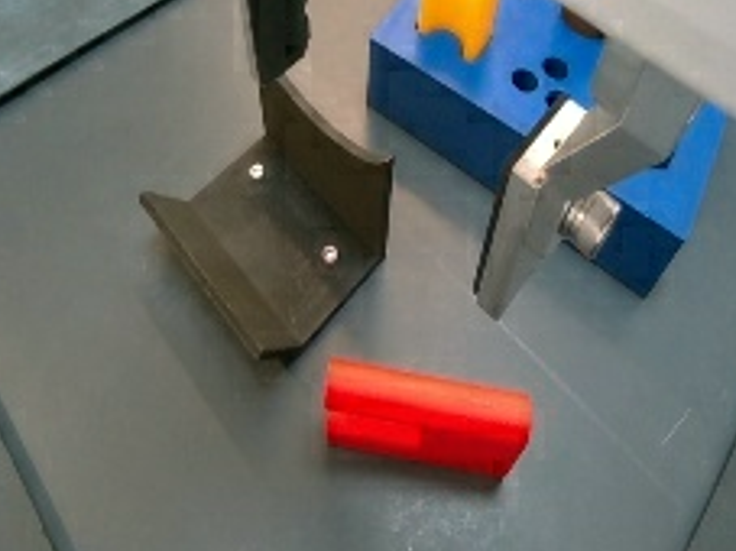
The red block @ (377,410) less wide than 3 cm? Return JSON.
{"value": false}
How long is the red block @ (377,410), as best you can tell? Use centimetres. Return JSON.
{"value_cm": 9.8}
Which object lies further away from the lens, the blue board @ (481,111) or the red block @ (377,410)? Return JSON.
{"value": "blue board"}
